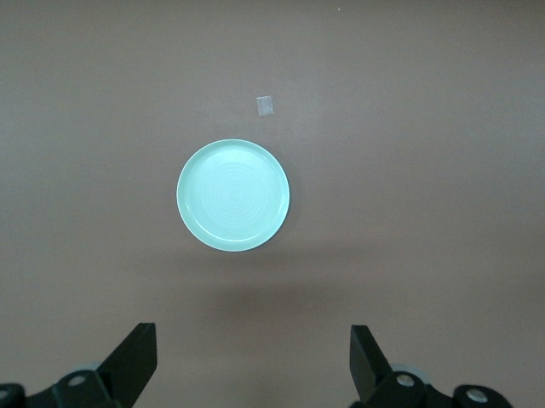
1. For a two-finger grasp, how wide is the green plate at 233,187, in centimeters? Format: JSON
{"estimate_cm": 18.3}
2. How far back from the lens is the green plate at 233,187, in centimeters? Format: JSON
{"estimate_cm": 55.0}
